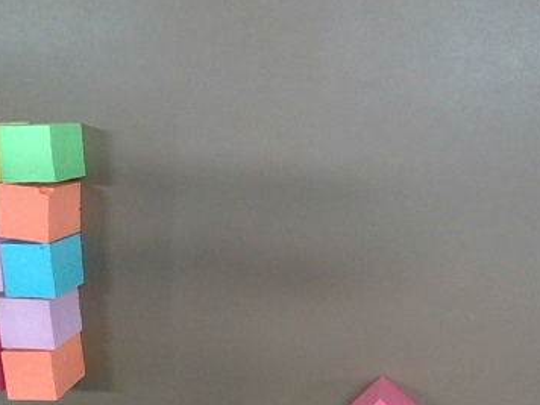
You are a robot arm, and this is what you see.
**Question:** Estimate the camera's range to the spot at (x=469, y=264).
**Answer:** 62.2 cm

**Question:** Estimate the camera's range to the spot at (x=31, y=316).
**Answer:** 68.9 cm

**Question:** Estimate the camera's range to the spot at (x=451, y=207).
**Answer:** 61.6 cm

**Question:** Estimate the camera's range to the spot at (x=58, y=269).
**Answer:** 68.4 cm

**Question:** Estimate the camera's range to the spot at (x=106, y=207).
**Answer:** 71.1 cm

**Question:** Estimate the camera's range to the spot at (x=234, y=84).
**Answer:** 64.9 cm

